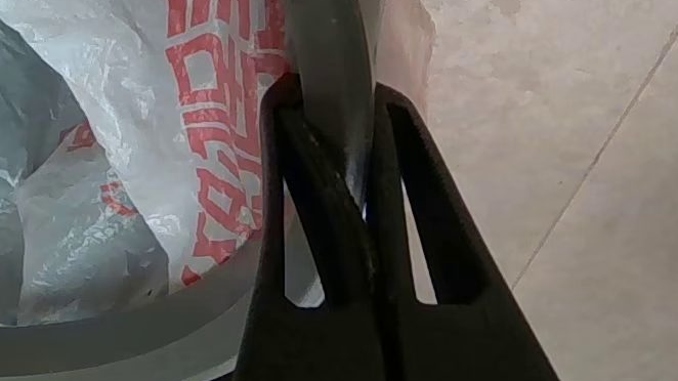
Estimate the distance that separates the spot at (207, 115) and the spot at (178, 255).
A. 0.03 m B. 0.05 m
B. 0.05 m
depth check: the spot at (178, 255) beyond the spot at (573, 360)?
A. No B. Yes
A. No
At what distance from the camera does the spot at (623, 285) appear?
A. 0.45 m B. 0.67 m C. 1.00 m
B. 0.67 m
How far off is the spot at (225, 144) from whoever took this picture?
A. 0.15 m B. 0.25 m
A. 0.15 m
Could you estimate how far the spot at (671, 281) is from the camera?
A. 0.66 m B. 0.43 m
A. 0.66 m
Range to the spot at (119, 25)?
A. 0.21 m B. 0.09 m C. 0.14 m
C. 0.14 m
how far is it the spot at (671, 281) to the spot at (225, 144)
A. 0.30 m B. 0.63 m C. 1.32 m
B. 0.63 m
